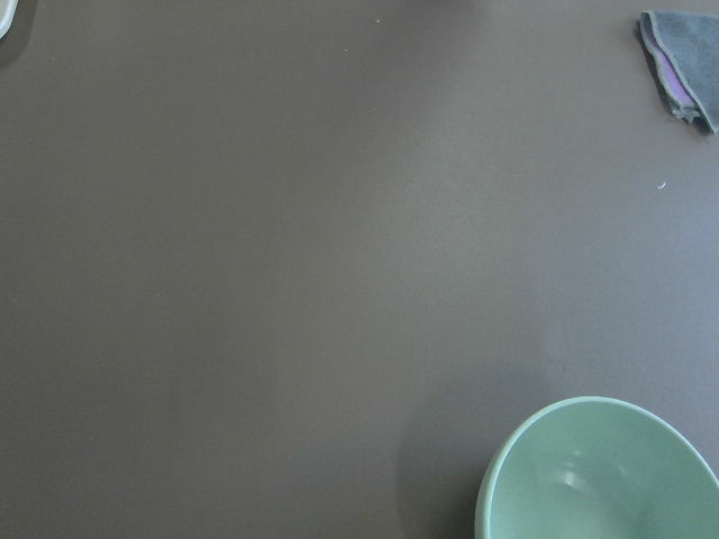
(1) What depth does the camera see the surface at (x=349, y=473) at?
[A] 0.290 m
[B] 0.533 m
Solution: [A]
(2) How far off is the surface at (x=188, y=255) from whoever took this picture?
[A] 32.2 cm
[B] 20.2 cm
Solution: [A]
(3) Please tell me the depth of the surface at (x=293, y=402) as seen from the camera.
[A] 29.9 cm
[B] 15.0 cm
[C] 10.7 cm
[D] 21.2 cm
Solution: [A]
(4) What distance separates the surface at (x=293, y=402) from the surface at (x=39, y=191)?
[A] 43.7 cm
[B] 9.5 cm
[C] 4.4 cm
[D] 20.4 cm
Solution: [D]
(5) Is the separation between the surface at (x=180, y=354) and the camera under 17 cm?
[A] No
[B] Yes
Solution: [A]
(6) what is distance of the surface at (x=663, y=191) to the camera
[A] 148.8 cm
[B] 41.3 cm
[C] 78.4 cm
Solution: [B]
